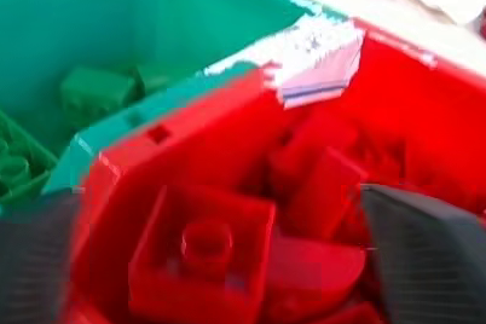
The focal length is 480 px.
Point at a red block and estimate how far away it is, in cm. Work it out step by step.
Pixel: (198, 265)
Edges: (138, 246), (266, 269)
Apparent size = √((266 − 138)² + (269 − 246)²) = 130 px
Physical size ≈ 3.7 cm
Distance = focal length × physical size ÷ apparent size = 480 × 3.7 ÷ 130 = 13.7 cm
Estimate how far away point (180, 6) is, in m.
0.279
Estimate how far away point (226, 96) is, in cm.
16.5
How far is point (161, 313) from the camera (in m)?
0.133
